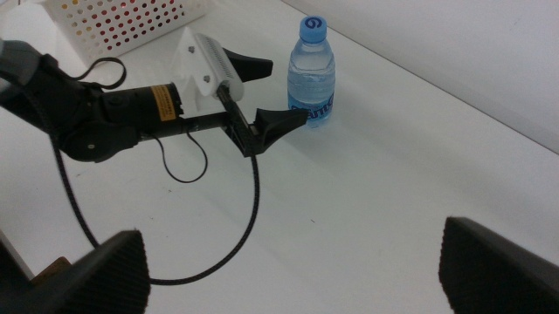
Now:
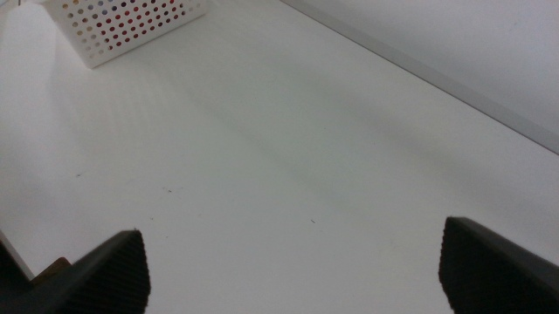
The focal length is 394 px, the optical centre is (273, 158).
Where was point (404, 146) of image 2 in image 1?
[404, 145]
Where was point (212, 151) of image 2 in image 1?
[212, 151]
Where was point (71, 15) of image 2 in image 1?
[70, 15]
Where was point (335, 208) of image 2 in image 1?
[336, 208]
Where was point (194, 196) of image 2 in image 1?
[194, 196]
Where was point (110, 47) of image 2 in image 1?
[109, 47]
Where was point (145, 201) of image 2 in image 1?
[145, 200]
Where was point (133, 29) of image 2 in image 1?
[132, 29]
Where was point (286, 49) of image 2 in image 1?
[286, 49]
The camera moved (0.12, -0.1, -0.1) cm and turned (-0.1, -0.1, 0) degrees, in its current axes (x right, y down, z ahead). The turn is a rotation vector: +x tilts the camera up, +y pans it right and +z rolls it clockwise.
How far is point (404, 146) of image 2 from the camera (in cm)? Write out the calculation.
Match in image 1: (404, 145)
Lens distortion: small
Corrected for the turn = (404, 145) rotated by (0.1, 0.1, 0) degrees = (405, 144)
Disparity in y = 144 - 146 = -2 px, too small to triangulate
Depth by eye ≈ 56.2 cm
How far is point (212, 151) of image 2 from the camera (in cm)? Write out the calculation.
Match in image 1: (212, 151)
Lens distortion: small
Corrected for the turn = (212, 151) rotated by (0.1, 0.1, 0) degrees = (213, 150)
Disparity in x = 213 - 212 = 1 px, too small to triangulate
Depth by eye ≈ 56.0 cm
